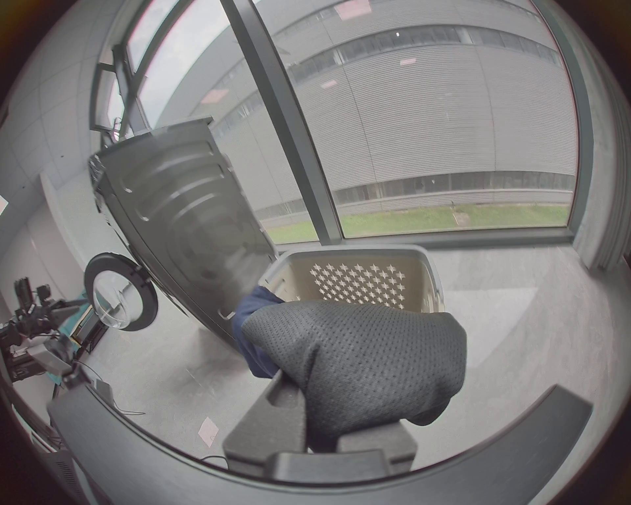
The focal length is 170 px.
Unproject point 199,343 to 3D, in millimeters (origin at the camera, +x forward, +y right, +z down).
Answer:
(770, -653, 512)

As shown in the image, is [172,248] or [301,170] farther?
[301,170]

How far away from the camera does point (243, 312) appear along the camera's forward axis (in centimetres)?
32.9

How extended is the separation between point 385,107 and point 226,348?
128.7cm

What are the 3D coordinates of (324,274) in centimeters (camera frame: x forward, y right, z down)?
(48.7, 2.3, 6.4)

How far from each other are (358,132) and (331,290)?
67.2 cm

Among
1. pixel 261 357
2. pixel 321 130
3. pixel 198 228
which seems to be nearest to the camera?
pixel 261 357

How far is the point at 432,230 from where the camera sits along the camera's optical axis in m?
0.793

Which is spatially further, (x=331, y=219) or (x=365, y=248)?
(x=331, y=219)

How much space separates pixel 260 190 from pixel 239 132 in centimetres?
37.9

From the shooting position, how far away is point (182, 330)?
90.4 cm

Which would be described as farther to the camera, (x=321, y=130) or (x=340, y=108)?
(x=321, y=130)

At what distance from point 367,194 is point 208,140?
724mm

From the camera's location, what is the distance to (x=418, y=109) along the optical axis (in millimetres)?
493

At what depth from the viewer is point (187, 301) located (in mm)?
394

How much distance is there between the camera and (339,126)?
65.4cm

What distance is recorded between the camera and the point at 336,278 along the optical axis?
476 mm

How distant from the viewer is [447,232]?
2.443 feet

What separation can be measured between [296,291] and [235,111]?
3.228ft

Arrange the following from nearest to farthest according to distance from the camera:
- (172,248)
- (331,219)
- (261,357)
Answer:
(261,357) < (172,248) < (331,219)

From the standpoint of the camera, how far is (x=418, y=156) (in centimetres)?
61.5

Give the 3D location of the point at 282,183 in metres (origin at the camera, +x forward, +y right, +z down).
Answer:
(0.929, -0.191, -0.394)

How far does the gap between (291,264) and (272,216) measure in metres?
0.755
